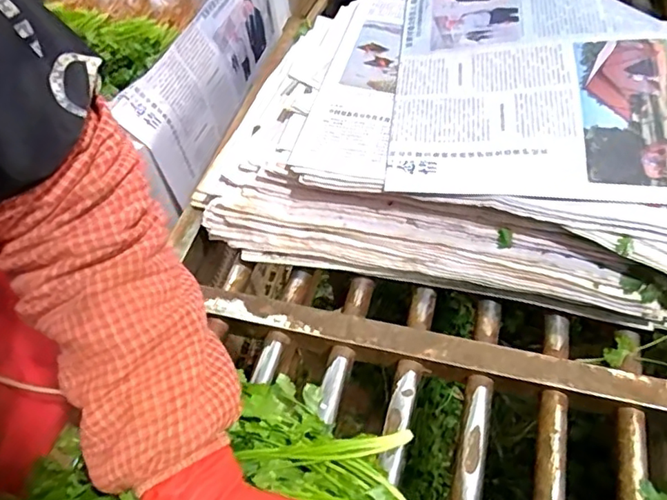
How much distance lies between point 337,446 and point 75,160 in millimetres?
247

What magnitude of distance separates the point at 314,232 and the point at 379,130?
0.11 meters

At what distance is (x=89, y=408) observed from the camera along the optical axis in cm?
32.7

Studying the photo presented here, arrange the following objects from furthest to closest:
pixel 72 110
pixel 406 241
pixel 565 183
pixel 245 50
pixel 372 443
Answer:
1. pixel 245 50
2. pixel 406 241
3. pixel 565 183
4. pixel 372 443
5. pixel 72 110

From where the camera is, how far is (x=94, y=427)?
330 millimetres

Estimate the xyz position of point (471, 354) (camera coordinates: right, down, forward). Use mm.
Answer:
(112, 84, 442)

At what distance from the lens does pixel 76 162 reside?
1.052ft

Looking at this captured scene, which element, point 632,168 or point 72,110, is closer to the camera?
point 72,110

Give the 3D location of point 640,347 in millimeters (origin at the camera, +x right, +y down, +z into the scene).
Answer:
(248, 79, 432)

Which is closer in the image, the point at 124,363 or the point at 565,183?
the point at 124,363

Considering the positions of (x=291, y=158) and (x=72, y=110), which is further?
(x=291, y=158)

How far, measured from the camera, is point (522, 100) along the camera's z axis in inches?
18.39

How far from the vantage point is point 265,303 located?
0.49m

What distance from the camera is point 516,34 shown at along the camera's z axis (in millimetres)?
508

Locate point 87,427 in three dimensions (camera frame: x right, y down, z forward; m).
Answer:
(-0.140, 0.101, 0.332)

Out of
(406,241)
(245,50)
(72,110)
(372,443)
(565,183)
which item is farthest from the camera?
(245,50)

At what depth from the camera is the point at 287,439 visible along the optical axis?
0.40m

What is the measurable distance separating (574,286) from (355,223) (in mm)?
189

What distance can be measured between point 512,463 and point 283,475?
2.700 ft

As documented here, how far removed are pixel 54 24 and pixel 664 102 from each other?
0.44 metres

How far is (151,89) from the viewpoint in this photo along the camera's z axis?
1.939 ft

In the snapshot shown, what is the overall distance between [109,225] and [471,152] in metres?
0.28

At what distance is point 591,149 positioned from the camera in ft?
1.41
